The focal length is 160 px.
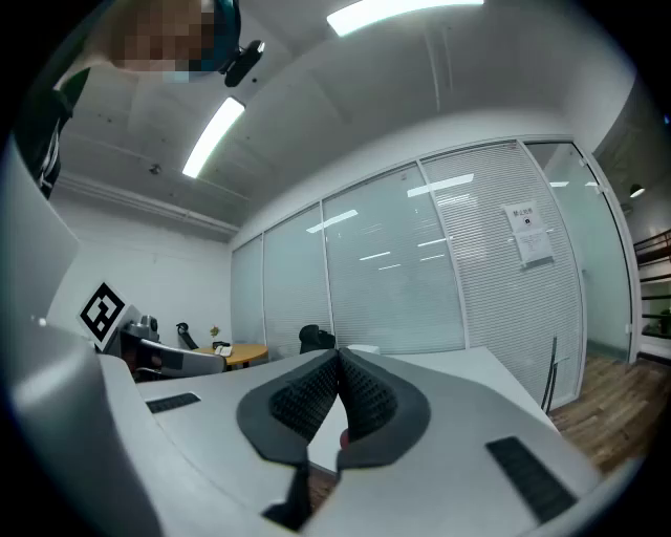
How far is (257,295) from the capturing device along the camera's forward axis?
2.233 meters

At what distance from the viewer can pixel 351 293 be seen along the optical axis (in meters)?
1.470

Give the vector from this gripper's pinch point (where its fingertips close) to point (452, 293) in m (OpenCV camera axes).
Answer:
(0.867, 0.132, 0.940)

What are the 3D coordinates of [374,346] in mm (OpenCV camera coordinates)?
(268, 579, 1095)

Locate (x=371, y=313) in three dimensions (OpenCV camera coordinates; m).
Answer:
(0.288, 0.389, 1.345)

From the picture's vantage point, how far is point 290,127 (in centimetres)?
195.7

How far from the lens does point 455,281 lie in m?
1.046

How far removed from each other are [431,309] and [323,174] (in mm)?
1977

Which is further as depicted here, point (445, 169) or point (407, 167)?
point (407, 167)

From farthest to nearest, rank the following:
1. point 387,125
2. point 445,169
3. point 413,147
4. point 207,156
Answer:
point 207,156
point 387,125
point 413,147
point 445,169

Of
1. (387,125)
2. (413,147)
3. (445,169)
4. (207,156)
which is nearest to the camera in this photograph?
(445,169)

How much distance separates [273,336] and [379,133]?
292.7 cm

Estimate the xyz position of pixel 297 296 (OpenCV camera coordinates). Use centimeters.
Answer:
(-48.2, 32.2, 180.2)

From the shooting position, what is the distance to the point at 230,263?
2.947 metres

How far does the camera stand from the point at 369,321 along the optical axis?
134.1 centimetres

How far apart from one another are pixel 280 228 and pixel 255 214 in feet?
3.040

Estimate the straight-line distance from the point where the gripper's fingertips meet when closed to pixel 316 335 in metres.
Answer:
1.315

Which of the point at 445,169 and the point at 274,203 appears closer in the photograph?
the point at 445,169

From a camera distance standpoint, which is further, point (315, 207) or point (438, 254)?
point (315, 207)

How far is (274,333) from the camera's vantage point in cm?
192.8

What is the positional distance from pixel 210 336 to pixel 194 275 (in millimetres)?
1151

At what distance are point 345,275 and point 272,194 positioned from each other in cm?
201.4

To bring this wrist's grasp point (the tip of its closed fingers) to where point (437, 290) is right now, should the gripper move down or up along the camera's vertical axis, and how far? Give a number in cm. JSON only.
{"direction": "down", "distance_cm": 11.2}

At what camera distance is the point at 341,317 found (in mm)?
1487

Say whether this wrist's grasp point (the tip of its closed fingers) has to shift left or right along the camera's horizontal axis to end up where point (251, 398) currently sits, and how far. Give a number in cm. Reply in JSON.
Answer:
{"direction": "left", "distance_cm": 2.7}

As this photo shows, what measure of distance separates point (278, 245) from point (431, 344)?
2097mm

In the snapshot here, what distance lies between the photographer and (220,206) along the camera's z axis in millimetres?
2923
